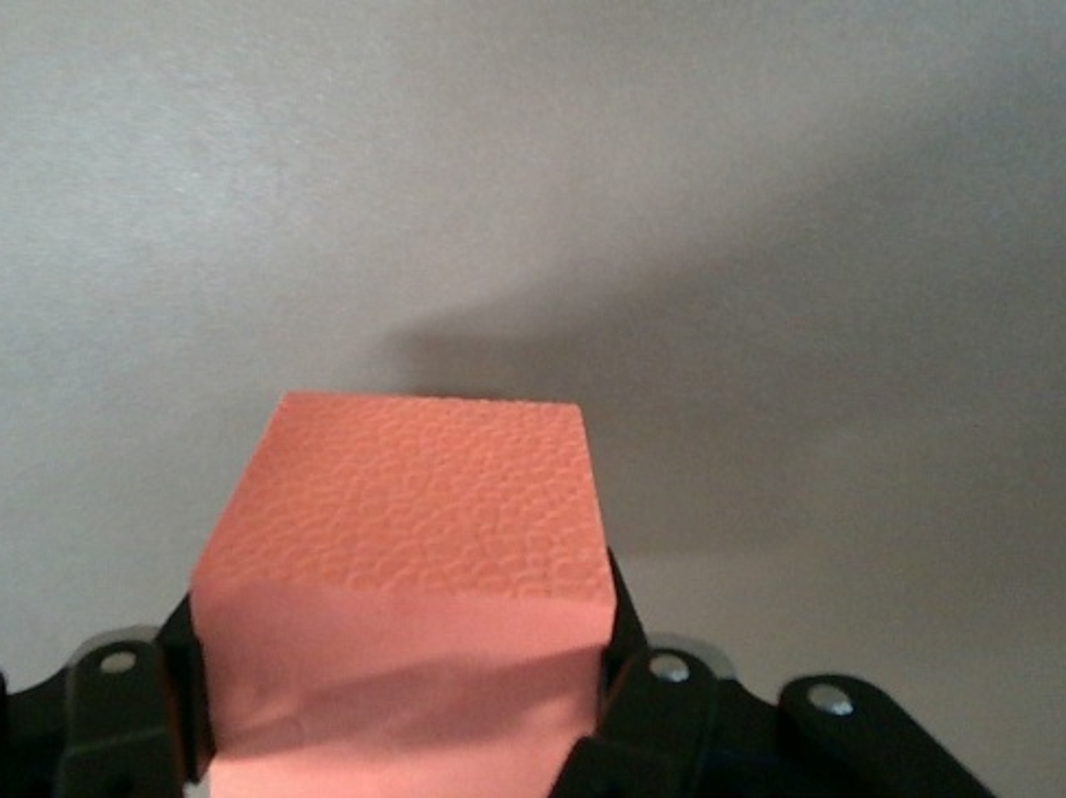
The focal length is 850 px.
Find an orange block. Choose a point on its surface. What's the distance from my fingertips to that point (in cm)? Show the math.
Where the fingertips would meet: pixel (416, 611), depth ≈ 16.4 cm
Orange block: pixel (402, 588), depth ≈ 12.0 cm
Ahead = object depth - fingertip depth = 12.0 - 16.4 = -4.4 cm
Right of the fingertips ≈ 0.1 cm
Down from the fingertips ≈ -2.0 cm
Total distance = √(ahead² + right² + down²) = √((-4.4)² + 0.1² + (-2.0)²) = 4.8 cm
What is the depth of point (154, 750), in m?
0.092
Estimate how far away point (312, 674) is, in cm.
12.4
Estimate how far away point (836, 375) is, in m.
0.206
